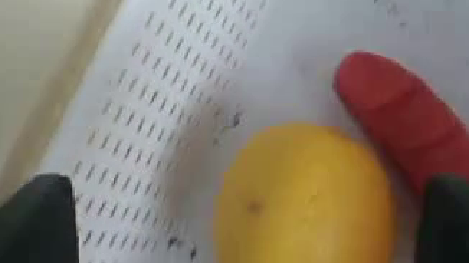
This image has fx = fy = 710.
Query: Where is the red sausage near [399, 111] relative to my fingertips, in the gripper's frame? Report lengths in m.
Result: Shift 0.051 metres right, 0.034 metres down and 0.108 metres forward.
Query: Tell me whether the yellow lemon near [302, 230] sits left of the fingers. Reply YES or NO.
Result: NO
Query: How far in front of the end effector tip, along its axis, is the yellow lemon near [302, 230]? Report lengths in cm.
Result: Approx. 6.9 centimetres.
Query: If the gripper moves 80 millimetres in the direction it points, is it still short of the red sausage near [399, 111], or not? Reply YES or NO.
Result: YES
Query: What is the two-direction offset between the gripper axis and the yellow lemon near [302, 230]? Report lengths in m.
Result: Move 0.016 metres right and 0.051 metres down.
